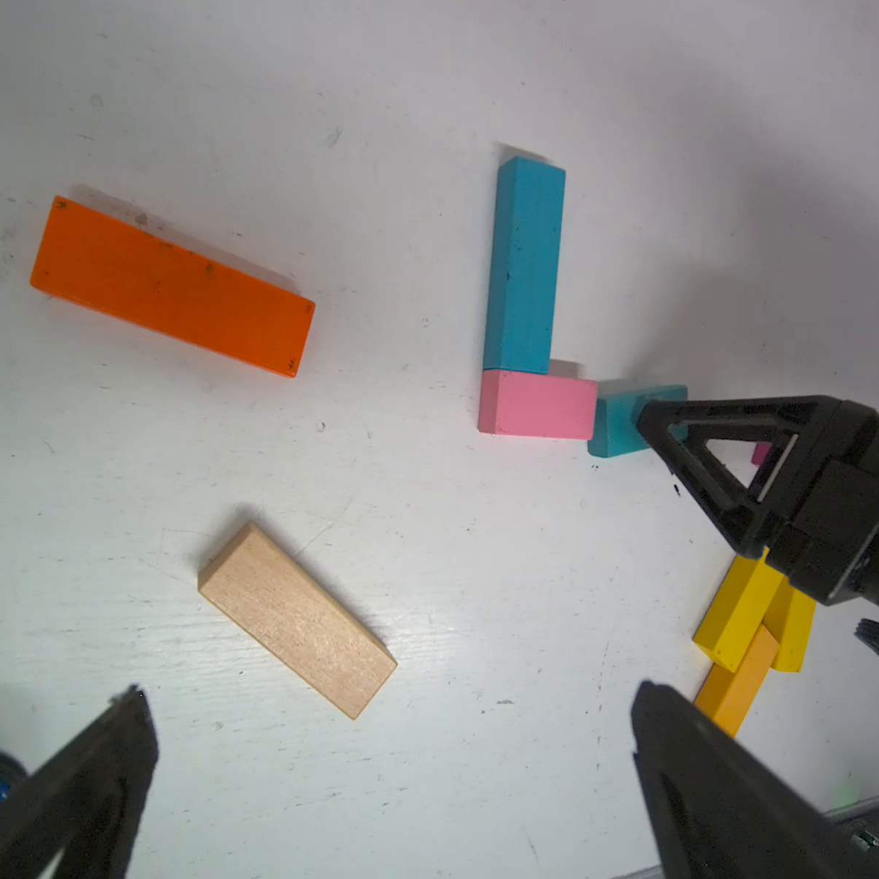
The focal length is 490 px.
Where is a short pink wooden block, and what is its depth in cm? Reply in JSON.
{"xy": [533, 404], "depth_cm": 23.4}
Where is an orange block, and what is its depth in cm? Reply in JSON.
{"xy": [103, 266], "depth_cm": 16.5}
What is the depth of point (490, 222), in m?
0.234
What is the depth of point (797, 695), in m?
0.372
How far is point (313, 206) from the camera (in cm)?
20.2
